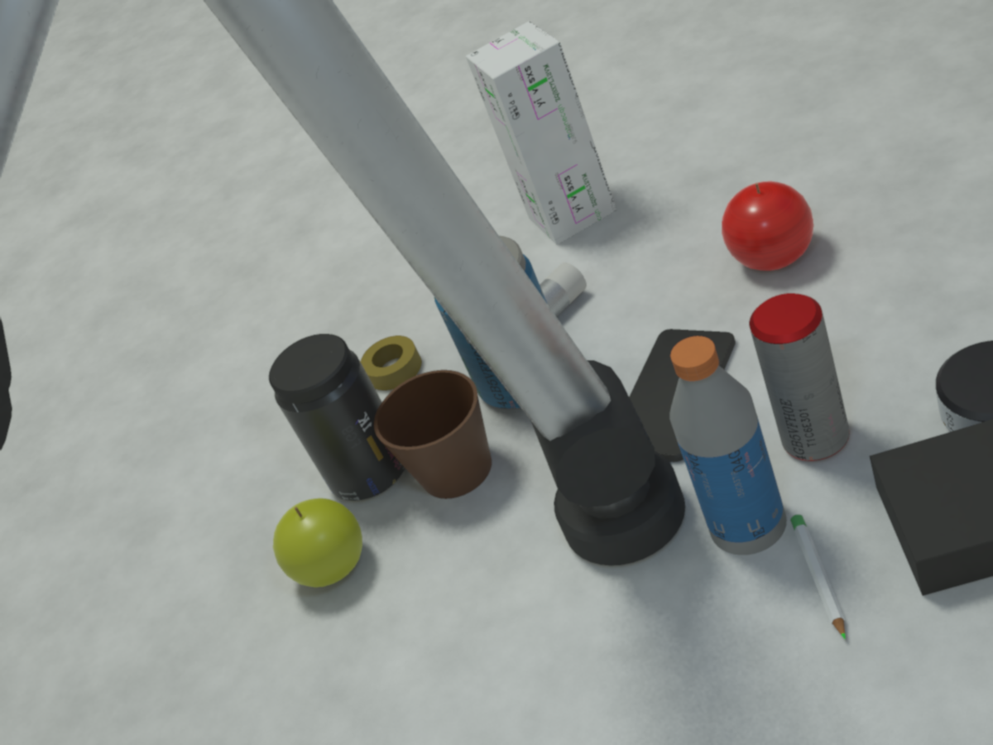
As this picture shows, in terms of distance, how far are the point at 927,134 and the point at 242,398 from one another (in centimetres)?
71.1

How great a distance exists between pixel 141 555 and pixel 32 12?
0.658 m

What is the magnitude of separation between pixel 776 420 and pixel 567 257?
1.200 feet

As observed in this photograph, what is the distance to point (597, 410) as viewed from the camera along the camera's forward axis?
96.9 centimetres

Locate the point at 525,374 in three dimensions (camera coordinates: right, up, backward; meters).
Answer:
(0.020, -0.001, -0.928)

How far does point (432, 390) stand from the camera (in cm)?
116.8

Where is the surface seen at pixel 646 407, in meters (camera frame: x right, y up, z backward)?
(0.126, -0.030, -1.145)

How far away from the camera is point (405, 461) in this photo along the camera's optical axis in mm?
1121

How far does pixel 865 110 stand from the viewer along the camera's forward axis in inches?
53.54

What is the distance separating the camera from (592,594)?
1.030m

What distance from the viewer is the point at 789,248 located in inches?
46.82

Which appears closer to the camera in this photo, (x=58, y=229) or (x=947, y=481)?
(x=947, y=481)

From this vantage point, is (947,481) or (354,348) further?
(354,348)

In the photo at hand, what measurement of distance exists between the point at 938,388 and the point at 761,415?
146 mm

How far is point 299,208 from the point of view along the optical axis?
1.583 m

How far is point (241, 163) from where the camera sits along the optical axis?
5.606 feet

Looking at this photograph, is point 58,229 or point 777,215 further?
point 58,229
